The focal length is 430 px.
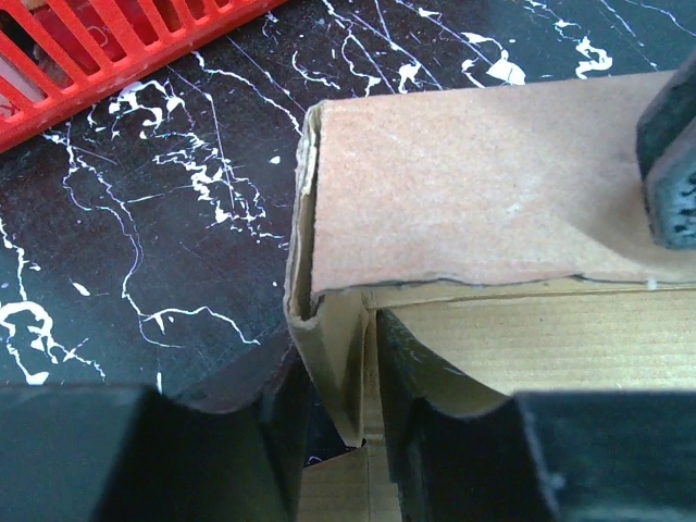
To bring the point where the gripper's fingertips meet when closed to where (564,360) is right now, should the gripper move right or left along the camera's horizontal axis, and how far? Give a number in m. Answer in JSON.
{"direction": "right", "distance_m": 0.076}

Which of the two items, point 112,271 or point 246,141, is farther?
point 246,141

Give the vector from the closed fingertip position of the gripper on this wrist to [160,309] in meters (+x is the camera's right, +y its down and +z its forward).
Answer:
(-0.076, -0.001, 0.024)

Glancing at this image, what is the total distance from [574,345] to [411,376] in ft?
0.294

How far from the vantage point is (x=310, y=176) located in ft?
0.262

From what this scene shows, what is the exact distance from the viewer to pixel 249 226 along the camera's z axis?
186 millimetres

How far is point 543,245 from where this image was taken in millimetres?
64

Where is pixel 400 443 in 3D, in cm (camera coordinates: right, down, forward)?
(0.9, 3.3, 7.8)

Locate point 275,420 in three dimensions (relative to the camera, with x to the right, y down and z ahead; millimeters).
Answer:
(-13, 27, 75)

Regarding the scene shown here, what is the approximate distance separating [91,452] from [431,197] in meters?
0.058

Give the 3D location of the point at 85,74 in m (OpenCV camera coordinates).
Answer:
(-0.131, -0.095, 0.208)

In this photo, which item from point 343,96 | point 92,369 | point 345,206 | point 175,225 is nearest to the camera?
point 345,206

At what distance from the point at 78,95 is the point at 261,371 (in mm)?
202

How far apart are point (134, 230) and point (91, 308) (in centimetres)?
3.9

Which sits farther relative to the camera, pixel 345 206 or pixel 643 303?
pixel 643 303

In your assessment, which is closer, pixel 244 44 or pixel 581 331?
pixel 581 331

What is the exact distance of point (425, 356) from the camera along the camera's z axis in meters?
0.100

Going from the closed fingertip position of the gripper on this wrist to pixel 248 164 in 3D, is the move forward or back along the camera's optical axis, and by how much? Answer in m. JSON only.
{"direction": "forward", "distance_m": 0.052}

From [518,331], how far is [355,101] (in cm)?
10.4

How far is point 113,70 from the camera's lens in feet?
0.696

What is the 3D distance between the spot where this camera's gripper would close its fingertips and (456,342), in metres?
0.041

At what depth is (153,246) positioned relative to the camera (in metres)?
0.187

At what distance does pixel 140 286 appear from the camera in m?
0.179

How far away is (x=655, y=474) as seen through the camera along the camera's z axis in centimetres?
3.0

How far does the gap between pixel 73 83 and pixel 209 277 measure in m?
0.131

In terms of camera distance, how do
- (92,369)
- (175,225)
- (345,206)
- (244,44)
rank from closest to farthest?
(345,206) → (92,369) → (175,225) → (244,44)

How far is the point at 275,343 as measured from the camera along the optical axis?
10.8 cm
